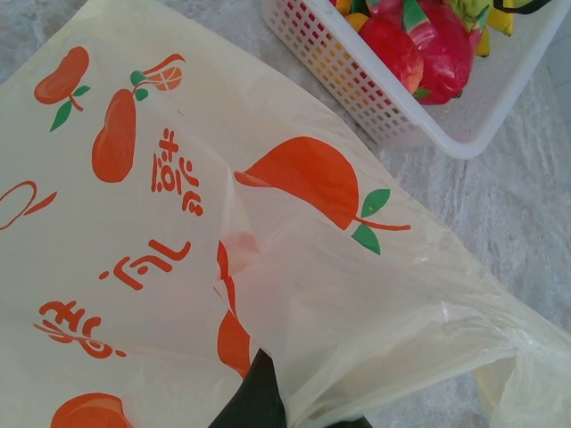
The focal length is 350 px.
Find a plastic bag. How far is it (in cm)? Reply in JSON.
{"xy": [163, 225], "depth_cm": 21.9}
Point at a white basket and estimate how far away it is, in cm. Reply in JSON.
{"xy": [314, 30], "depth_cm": 28.2}
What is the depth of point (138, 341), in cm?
22.2
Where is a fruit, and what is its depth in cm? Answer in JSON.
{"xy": [113, 146], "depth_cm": 22.9}
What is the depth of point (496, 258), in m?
0.43
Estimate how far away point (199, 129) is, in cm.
19.3
